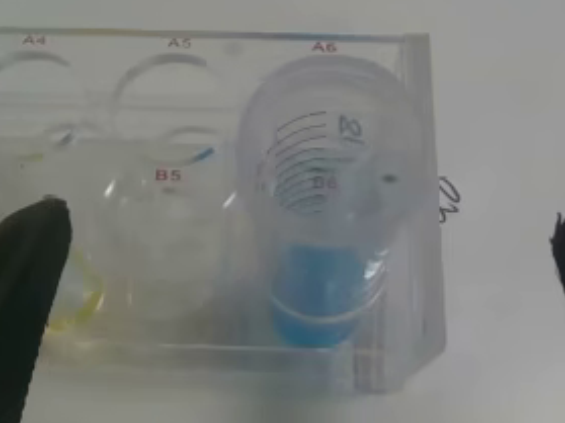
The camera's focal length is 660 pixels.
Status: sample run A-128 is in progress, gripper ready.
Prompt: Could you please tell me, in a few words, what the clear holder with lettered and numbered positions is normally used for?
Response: Holding tubes upright

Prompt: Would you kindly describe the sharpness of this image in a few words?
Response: Somewhat blurry and soft

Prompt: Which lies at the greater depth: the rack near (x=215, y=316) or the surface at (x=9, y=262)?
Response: the rack near (x=215, y=316)

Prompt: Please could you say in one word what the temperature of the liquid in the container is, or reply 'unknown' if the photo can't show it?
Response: Unknown

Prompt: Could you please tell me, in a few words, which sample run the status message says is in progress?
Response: Sample run A-128

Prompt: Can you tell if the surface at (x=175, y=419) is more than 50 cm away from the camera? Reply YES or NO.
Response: NO

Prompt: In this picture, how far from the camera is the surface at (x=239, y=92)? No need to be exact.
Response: 25 cm

